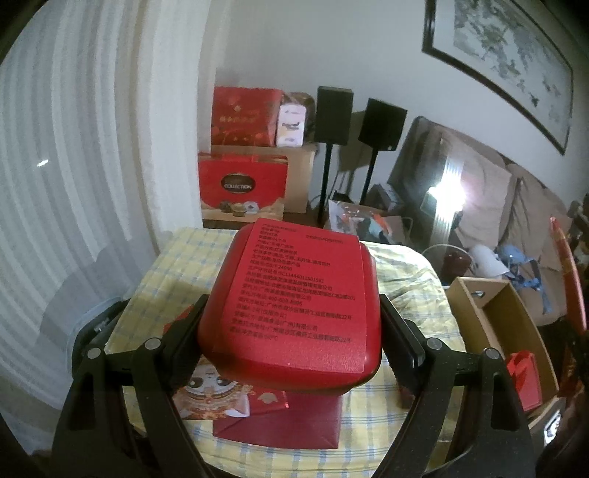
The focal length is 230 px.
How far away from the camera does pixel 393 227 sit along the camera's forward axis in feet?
2.96

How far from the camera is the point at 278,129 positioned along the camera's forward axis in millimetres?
769

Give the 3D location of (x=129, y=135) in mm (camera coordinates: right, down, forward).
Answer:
(-319, -197, 325)

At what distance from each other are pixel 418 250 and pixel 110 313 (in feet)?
3.34

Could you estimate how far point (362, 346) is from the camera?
7.4 cm

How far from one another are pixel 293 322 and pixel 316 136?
88.0 centimetres

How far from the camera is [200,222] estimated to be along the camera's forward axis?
705 millimetres

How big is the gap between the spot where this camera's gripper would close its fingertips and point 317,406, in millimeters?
183

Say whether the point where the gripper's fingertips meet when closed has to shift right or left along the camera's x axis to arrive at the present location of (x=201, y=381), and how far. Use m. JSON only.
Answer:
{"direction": "left", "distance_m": 0.100}

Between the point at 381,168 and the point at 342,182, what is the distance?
0.803ft

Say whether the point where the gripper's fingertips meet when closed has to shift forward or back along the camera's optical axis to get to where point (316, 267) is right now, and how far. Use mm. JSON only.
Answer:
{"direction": "back", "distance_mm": 34}

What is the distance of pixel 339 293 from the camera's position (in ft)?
0.29

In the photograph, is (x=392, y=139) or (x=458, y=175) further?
(x=392, y=139)

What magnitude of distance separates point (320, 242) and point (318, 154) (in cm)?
112.1

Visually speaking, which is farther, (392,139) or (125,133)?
(392,139)

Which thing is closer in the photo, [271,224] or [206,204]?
[271,224]

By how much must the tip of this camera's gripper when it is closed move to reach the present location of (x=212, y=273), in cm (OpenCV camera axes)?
(-14.4, 3.1, 25.8)

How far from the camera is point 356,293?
90 mm

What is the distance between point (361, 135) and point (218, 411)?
110.9cm

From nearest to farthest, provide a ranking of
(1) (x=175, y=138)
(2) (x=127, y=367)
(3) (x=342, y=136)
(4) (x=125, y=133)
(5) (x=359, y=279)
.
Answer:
(2) (x=127, y=367) → (5) (x=359, y=279) → (4) (x=125, y=133) → (1) (x=175, y=138) → (3) (x=342, y=136)

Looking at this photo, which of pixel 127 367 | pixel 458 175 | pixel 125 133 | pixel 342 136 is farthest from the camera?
pixel 342 136

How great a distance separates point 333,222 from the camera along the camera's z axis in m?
0.81

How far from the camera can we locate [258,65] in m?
0.91

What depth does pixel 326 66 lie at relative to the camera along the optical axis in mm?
894

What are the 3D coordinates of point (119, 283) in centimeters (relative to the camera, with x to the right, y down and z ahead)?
(-48.1, 13.0, 48.7)

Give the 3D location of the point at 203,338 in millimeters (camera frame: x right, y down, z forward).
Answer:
(-33, 37, 73)

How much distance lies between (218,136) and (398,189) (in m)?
0.93
